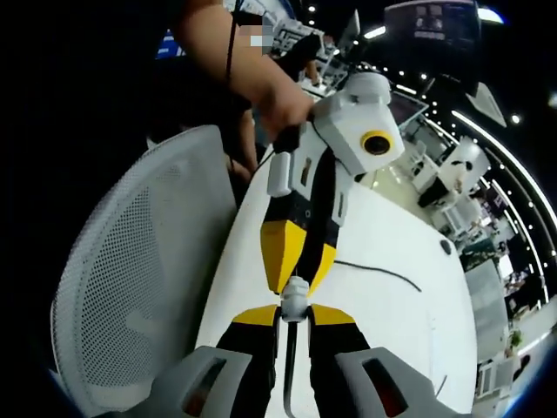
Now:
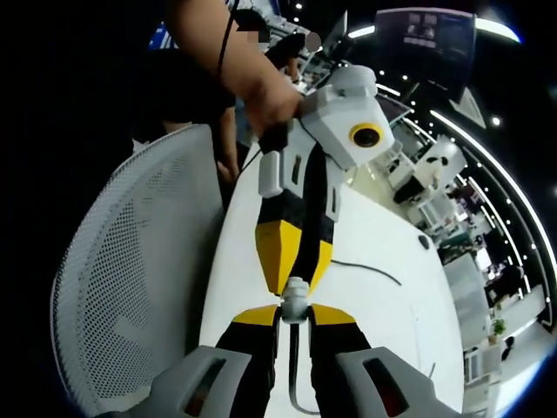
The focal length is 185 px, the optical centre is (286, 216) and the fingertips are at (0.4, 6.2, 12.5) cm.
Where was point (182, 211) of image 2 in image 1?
[193, 206]
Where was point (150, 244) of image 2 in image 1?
[158, 238]
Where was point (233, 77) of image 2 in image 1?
[244, 83]
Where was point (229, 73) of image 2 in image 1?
[239, 80]
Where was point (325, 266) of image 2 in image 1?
[327, 268]
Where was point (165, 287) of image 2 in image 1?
[173, 282]
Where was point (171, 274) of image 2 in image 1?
[180, 270]
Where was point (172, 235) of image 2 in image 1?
[182, 230]
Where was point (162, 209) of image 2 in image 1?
[171, 205]
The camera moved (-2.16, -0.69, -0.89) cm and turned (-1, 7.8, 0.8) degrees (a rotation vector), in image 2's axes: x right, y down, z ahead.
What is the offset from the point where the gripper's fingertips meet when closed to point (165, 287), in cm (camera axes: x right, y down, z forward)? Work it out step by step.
Same point in image 1: (173, 282)
Lens distortion: too large to triangulate
Depth by eye ≈ 20.1 cm
Right of the camera ≈ -16.7 cm
Down from the camera ≈ 9.8 cm
Offset = (right, down, depth) - fingertips = (-16.7, 9.8, 20.1) - (0.4, 6.2, 12.5) = (-17.1, 3.6, 7.6) cm
Would the fingertips close on that exact spot? no
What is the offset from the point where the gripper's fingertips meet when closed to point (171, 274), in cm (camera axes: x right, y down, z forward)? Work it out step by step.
Same point in image 1: (180, 270)
Lens distortion: too large to triangulate
Depth by eye ≈ 21.6 cm
Right of the camera ≈ -16.3 cm
Down from the camera ≈ 8.2 cm
Offset = (right, down, depth) - fingertips = (-16.3, 8.2, 21.6) - (0.4, 6.2, 12.5) = (-16.7, 2.0, 9.1) cm
Would the fingertips close on that exact spot? no
